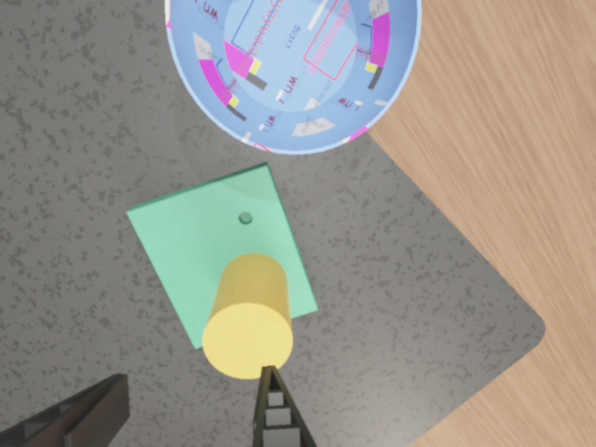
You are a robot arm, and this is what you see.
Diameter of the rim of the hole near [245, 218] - 0.007 m
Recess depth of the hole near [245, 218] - 0.006 m
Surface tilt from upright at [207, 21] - 30°
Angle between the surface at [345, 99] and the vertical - 32°
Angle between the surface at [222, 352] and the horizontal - 0°
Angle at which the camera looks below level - 71°
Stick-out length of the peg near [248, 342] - 0.046 m
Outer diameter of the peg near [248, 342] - 0.033 m
